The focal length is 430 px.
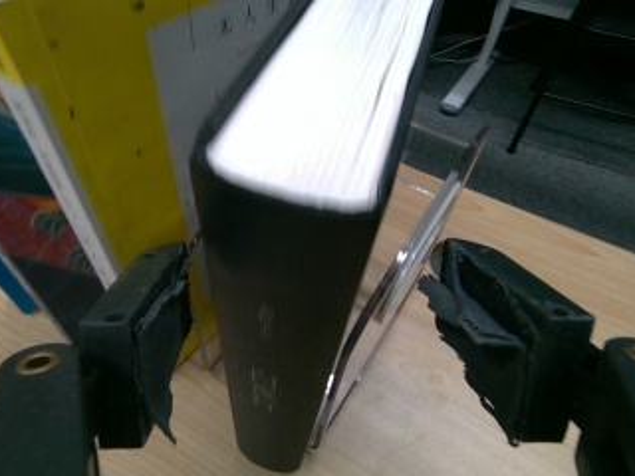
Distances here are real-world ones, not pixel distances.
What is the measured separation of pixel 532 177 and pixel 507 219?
118.4 cm

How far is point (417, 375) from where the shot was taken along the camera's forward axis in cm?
28.1

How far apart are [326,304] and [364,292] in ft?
0.702

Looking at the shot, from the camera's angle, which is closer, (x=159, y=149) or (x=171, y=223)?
(x=159, y=149)

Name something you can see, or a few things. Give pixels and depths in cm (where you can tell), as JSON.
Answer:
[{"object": "black book", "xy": [296, 298], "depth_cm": 10.4}, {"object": "clear bookend", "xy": [409, 254]}]

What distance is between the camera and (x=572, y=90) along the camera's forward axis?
1748 mm

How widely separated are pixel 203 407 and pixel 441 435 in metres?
0.142

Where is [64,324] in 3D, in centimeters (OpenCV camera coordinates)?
(-13.5, 4.6, 21.8)

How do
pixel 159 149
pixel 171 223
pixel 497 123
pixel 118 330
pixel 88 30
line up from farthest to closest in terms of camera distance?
pixel 497 123, pixel 171 223, pixel 159 149, pixel 88 30, pixel 118 330

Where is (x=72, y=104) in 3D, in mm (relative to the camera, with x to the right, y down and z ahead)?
(-71, -39, 119)

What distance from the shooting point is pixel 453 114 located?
1.610m

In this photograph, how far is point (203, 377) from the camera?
26.6cm

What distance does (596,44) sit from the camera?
3.986ft

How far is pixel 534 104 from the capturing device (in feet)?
4.638

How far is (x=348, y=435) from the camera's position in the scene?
0.254 metres

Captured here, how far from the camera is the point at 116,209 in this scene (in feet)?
0.502

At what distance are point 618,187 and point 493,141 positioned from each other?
39.1 cm
